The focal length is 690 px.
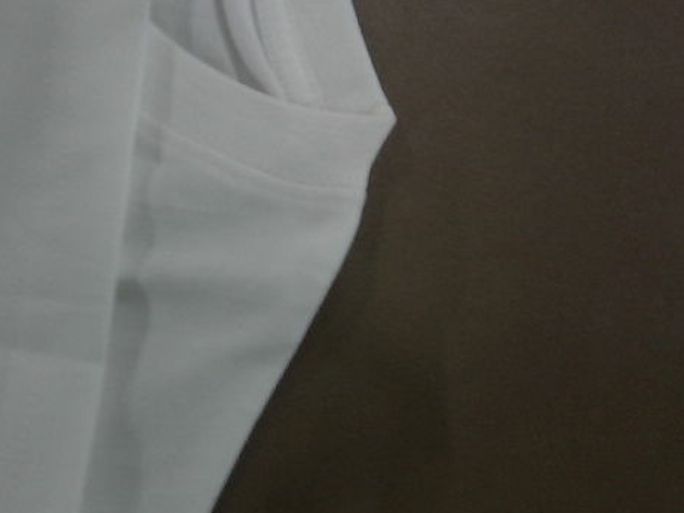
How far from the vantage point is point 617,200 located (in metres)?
0.214

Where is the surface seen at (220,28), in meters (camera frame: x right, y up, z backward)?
(-0.032, 0.060, -0.176)

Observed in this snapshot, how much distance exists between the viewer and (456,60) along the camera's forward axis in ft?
0.657

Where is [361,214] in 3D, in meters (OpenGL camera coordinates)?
(0.005, 0.012, -0.188)

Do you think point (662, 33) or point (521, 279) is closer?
point (521, 279)

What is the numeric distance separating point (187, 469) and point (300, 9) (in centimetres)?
12.3

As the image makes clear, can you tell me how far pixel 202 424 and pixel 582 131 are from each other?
5.53 inches

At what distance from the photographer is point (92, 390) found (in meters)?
0.162

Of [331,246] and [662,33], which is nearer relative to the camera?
[331,246]

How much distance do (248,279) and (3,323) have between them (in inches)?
2.33

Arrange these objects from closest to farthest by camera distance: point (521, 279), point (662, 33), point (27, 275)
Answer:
point (27, 275)
point (521, 279)
point (662, 33)

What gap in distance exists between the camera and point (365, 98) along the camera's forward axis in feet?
0.608

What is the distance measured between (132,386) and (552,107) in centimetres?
14.4

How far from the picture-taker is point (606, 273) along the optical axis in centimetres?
21.1

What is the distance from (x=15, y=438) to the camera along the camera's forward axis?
0.156 metres

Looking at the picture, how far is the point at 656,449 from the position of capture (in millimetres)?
211

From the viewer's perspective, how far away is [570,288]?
0.678 ft

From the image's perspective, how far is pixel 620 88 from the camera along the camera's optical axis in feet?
0.714

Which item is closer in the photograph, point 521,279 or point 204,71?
point 204,71

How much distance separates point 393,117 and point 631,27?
0.298 feet

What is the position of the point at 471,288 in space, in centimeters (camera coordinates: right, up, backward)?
(3.6, -0.9, -19.7)

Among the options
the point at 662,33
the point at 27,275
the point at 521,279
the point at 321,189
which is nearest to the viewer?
the point at 27,275

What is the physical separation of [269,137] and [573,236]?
3.78 inches
